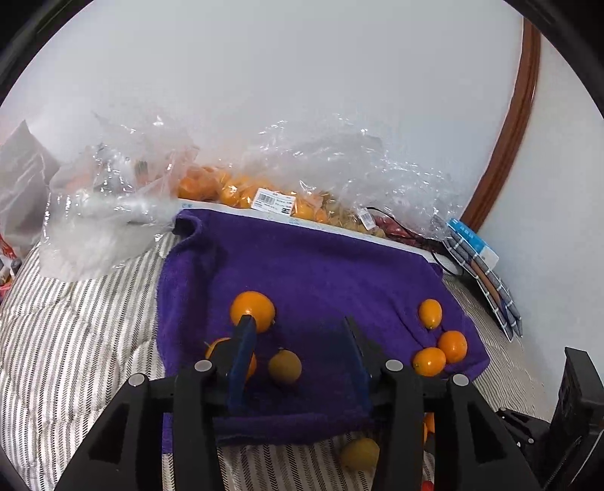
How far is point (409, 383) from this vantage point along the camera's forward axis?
65 mm

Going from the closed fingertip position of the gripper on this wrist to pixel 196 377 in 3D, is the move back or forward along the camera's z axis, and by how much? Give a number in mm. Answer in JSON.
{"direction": "back", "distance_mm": 63}

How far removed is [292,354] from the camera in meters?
0.156

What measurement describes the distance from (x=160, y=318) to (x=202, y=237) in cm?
8.0

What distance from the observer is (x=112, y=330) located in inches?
5.27

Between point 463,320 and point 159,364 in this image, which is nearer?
point 159,364

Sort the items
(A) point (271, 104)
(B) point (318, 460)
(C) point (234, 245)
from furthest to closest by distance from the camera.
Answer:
1. (A) point (271, 104)
2. (C) point (234, 245)
3. (B) point (318, 460)

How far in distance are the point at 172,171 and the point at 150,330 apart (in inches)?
6.90

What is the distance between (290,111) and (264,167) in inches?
4.37

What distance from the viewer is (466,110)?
37.7 cm

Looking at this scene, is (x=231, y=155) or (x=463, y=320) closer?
(x=463, y=320)

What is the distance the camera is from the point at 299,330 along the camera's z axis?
0.196 metres

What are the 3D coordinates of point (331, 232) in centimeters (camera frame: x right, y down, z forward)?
(4.1, -3.7, 28.9)

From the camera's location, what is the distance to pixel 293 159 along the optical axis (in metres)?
0.365

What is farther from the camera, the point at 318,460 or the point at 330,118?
the point at 330,118

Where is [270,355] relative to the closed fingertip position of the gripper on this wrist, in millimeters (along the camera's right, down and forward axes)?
(-22, 37, 38)

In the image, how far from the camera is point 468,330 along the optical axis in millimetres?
236

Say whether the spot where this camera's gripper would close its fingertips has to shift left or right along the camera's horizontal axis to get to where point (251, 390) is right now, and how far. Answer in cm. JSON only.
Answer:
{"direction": "left", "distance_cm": 3.3}

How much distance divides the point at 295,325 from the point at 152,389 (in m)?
0.146

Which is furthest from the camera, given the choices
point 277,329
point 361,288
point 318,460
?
point 361,288

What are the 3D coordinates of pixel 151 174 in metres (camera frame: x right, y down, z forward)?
(-0.151, -0.090, 0.192)

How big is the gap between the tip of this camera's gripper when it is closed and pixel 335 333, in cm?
8.9

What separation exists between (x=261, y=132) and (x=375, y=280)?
293mm

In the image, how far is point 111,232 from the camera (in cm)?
20.0

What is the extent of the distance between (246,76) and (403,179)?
0.350 metres

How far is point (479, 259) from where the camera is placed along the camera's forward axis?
35.7cm

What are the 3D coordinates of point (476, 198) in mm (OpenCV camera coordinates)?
(568, -202, 559)
